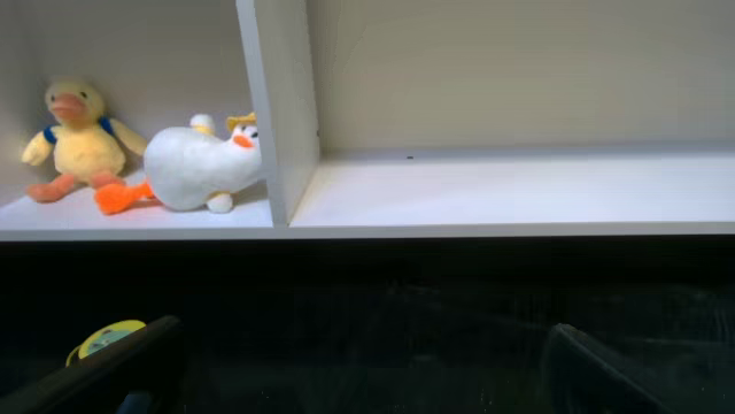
Compared with the jaws, the yellow plush duck is off to the left.
The approach depth from the fingertips to the yellow plush duck is about 30.5cm.
